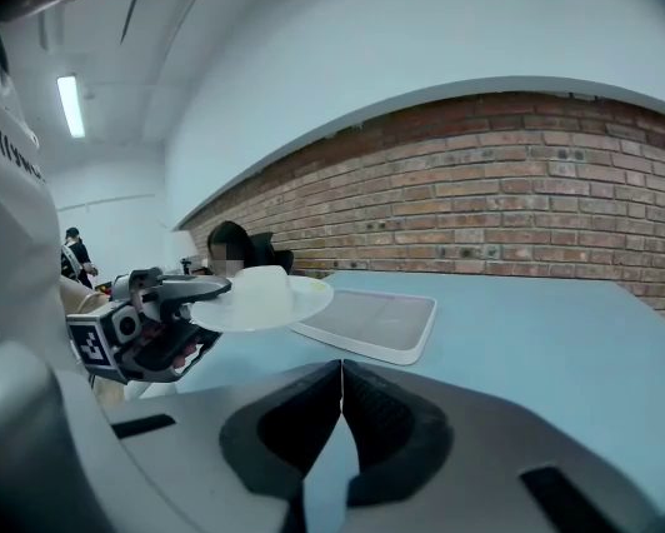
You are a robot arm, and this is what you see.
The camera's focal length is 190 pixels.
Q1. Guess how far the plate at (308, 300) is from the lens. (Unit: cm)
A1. 19.5 cm.

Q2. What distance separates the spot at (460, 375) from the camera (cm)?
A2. 21.5 cm.

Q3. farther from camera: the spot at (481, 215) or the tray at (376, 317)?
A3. The spot at (481, 215).

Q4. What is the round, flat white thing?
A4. It looks like a plate.

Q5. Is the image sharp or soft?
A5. Somewhat soft and blurry

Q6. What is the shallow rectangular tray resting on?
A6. It is resting on the light blue tabletop.

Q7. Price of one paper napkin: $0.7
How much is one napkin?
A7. One paper napkin costs $0.7.

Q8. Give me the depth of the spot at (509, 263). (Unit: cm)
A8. 51.8 cm.

